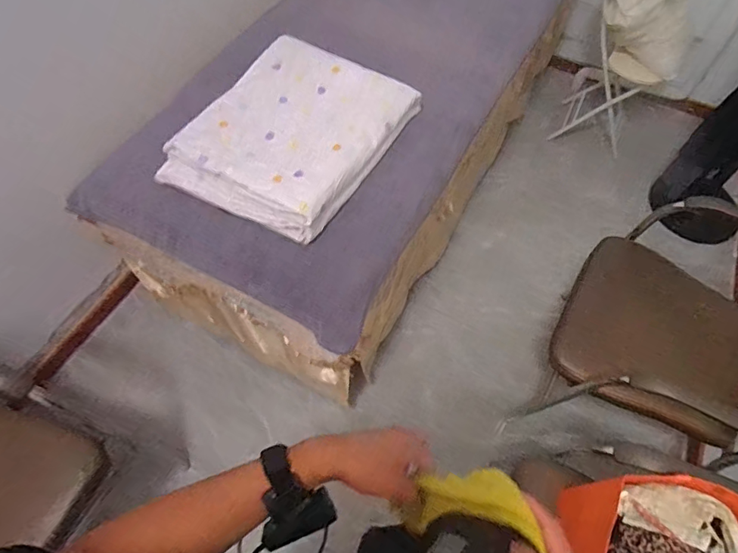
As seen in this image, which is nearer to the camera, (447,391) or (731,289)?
(447,391)

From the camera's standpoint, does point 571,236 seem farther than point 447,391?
Yes

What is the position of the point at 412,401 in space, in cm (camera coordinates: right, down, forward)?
(14.8, 40.3, 151.5)

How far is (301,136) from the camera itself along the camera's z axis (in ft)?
3.52

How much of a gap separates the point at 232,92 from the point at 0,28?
0.52 m

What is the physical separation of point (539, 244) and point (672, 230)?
60.4cm

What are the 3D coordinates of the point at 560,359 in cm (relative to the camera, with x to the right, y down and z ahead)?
(46.8, 20.0, 110.4)

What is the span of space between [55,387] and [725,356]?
1970 millimetres

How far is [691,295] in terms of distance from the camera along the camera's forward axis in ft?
3.57

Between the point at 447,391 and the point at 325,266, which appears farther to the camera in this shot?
the point at 447,391

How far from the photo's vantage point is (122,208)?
106.5cm

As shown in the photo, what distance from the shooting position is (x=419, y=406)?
151.1 cm

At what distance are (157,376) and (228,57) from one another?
1117 millimetres

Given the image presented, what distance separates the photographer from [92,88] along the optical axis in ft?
3.26

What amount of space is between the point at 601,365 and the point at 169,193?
1.06 m

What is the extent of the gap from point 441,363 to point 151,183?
1.04m

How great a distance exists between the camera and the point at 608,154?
1955 mm

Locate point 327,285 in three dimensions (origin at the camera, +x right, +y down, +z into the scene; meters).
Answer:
(-0.082, 0.017, 0.972)

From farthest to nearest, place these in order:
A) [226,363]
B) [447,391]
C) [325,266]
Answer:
[226,363] → [447,391] → [325,266]

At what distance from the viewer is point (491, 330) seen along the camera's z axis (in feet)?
5.49

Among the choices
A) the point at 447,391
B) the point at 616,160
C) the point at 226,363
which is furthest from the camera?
the point at 616,160

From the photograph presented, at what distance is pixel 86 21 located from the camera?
85.5 centimetres

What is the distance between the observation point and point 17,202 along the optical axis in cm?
111.0
